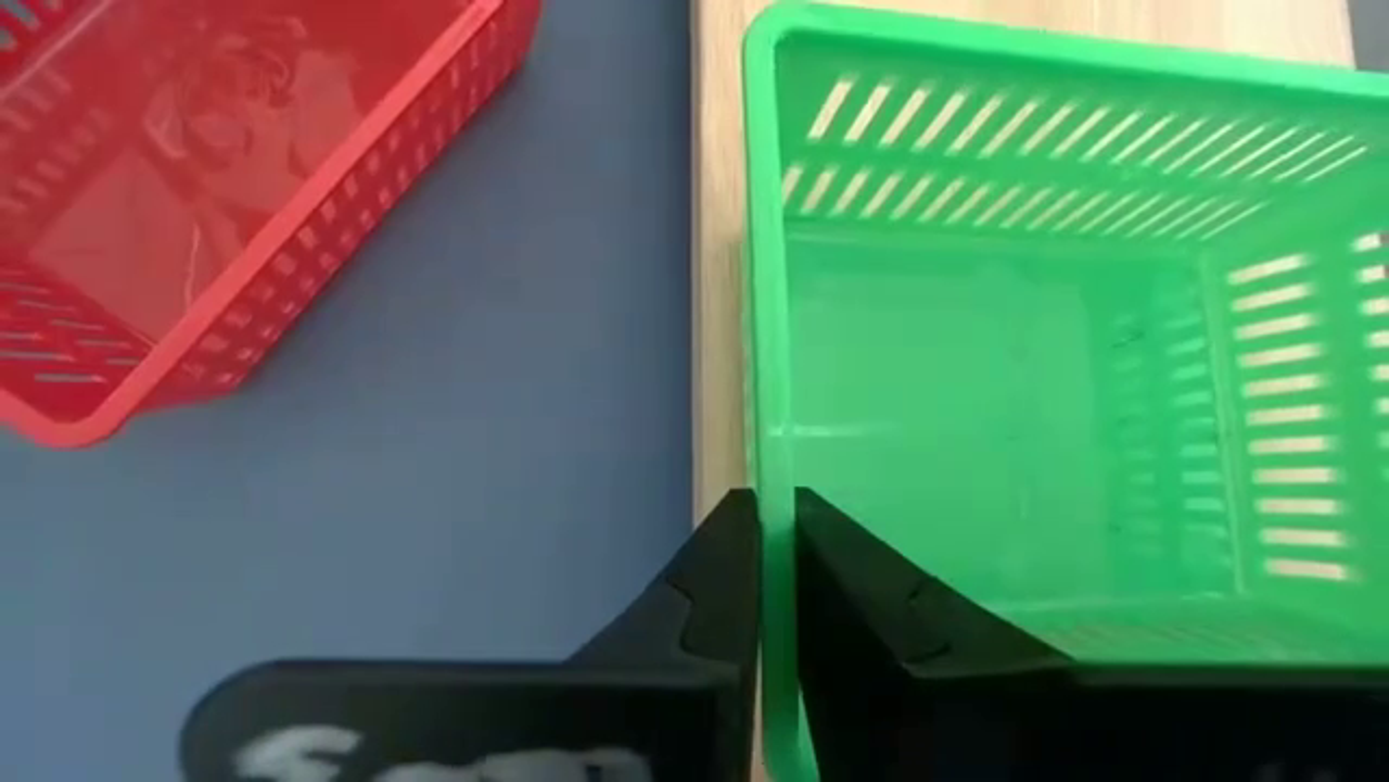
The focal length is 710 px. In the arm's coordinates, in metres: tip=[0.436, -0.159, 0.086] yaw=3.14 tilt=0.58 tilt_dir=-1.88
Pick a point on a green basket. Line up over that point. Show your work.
Green basket: at (1042, 372)
Going straight down, the gripper lands at: (670, 527)
Offset right in the image ≈ 0.088 m
Offset up in the image ≈ 0.038 m
Image right, in the arm's axes = (cos(yaw), sin(yaw)) = (cos(3.14), sin(3.14)) = (-1.000, 0.002)
Image up, in the arm's axes = (-sin(yaw), cos(yaw)) = (-0.002, -1.000)
Move = offset right * image right + offset up * image up = 0.088 * (-1.000, 0.002) + 0.038 * (-0.002, -1.000) = (-0.088, -0.038) m
Target = tip + move = (0.436, -0.159) + (-0.088, -0.038) = (0.348, -0.197) m
Distance to move = sqrt((-0.088)^2 + (-0.038)^2) = 0.096 m
Lined up before the move (within 0.02 m)? 0.096 >= 0.02, so no
